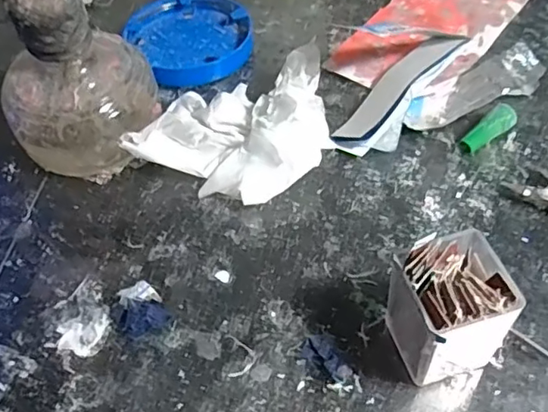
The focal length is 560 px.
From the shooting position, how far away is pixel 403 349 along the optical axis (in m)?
0.23

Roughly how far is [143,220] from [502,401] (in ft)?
0.58

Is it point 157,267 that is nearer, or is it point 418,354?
point 418,354

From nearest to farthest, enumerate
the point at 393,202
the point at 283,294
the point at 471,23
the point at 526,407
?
1. the point at 526,407
2. the point at 283,294
3. the point at 393,202
4. the point at 471,23

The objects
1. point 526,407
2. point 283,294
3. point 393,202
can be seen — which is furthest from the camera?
point 393,202

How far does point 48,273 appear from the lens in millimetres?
260

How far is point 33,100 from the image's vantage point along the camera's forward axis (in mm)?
269

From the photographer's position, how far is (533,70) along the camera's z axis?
0.31m

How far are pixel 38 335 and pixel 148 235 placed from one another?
6.5cm

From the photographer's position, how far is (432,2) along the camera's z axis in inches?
14.73

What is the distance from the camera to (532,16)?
0.36 metres

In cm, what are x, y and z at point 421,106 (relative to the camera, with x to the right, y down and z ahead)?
(8.3, -5.6, 31.6)

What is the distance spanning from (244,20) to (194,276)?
0.19 metres

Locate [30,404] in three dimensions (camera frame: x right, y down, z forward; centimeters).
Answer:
(-9.6, 7.9, 22.2)

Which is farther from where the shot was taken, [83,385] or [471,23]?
[471,23]

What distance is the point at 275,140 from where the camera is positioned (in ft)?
0.87

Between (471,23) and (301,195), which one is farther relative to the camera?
(471,23)

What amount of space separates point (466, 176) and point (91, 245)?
7.41 inches

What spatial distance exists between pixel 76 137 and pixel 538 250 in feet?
0.73

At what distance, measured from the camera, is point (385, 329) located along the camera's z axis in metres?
0.23

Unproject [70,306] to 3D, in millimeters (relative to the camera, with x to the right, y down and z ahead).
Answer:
(-90, 44, 249)

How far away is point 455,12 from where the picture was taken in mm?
367

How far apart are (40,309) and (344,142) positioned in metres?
0.17
